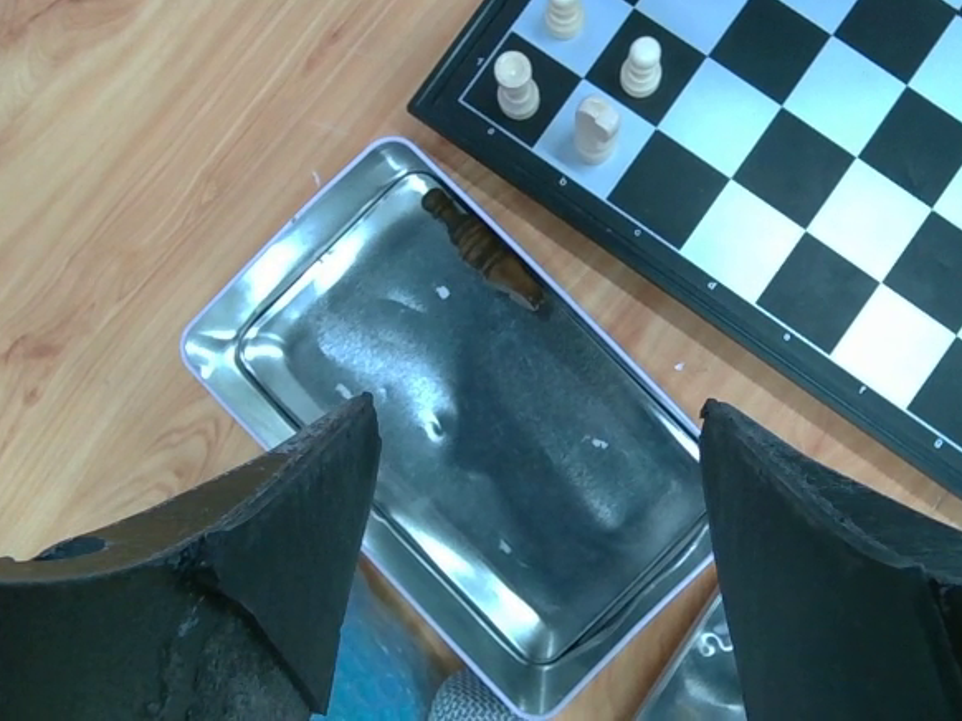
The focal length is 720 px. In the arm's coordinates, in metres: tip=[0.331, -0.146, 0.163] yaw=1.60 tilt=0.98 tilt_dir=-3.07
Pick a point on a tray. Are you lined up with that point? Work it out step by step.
Tray: pixel (539, 526)
Where the gripper would land if lowered straight down: (565, 402)
Offset right in the image ≈ -0.011 m
Offset up in the image ≈ -0.052 m
Image right, in the arm's axes = (cos(yaw), sin(yaw)) = (cos(1.60), sin(1.60)) = (-0.029, 1.000)
Image up, in the arm's axes = (-sin(yaw), cos(yaw)) = (-1.000, -0.029)
Move = offset right × image right + offset up × image up = -0.011 × (-0.029, 1.000) + (-0.052) × (-1.000, -0.029) = (0.052, -0.009) m
Target = tip + move = (0.331, -0.146) + (0.052, -0.009) = (0.383, -0.155) m
Distance to move = √(0.052² + (-0.009)²) = 0.053 m
Lined up (within 0.02 m)? 0.053 ≥ 0.02, so no
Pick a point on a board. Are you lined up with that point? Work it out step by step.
Board: pixel (919, 162)
Where the gripper would land if lowered straight down: (565, 402)
Offset right in the image ≈ 0.140 m
Offset up in the image ≈ 0.095 m
Image right, in the arm's axes = (cos(yaw), sin(yaw)) = (cos(1.60), sin(1.60)) = (-0.029, 1.000)
Image up, in the arm's axes = (-sin(yaw), cos(yaw)) = (-1.000, -0.029)
Move = offset right × image right + offset up × image up = 0.140 × (-0.029, 1.000) + 0.095 × (-1.000, -0.029) = (-0.099, 0.137) m
Target = tip + move = (0.331, -0.146) + (-0.099, 0.137) = (0.232, -0.009) m
Distance to move = √((-0.099)² + 0.137²) = 0.169 m
Lined up (within 0.02 m)? 0.169 ≥ 0.02, so no
